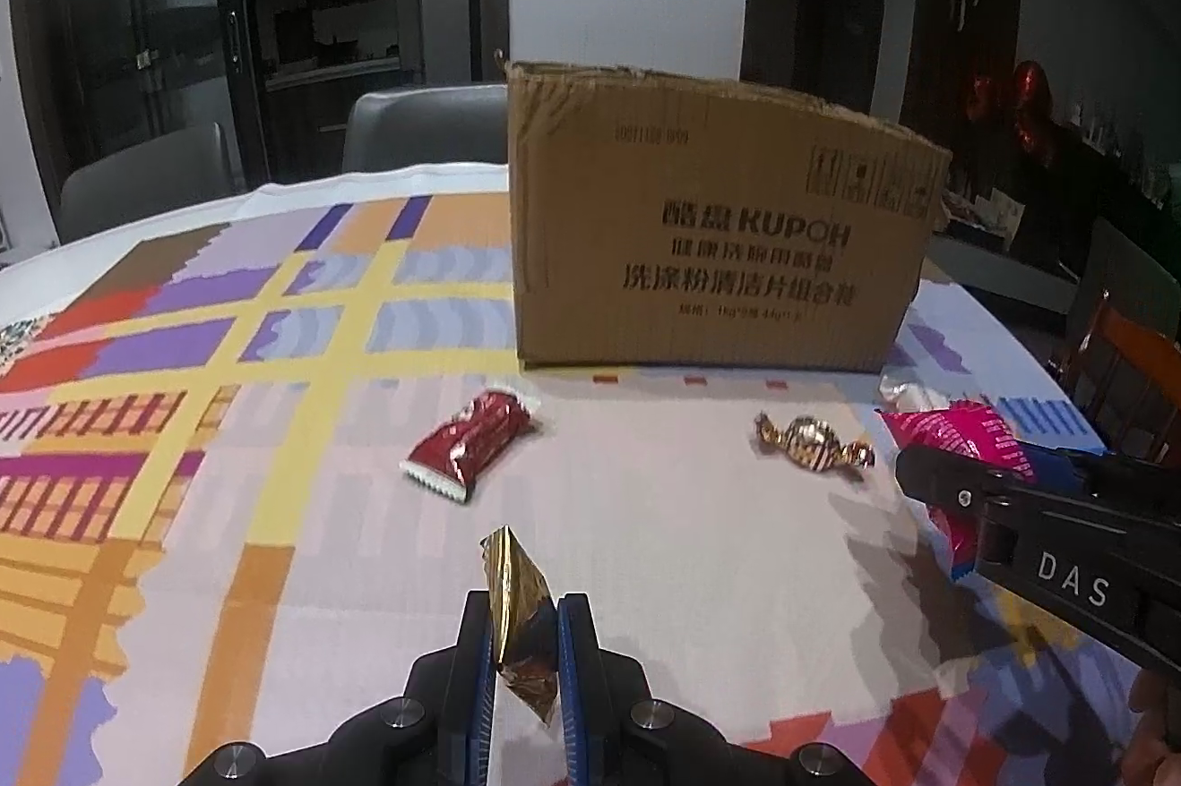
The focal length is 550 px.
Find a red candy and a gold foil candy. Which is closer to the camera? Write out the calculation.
Red candy: at (450, 461), depth ~ 22.7 cm
Gold foil candy: at (524, 614), depth ~ 11.0 cm
Depths: 11.0 < 22.7
Closer to the camera: gold foil candy
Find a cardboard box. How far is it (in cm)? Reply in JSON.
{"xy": [689, 218], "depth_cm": 22.9}
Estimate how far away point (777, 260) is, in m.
0.242
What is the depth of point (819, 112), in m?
0.184
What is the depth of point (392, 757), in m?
0.066
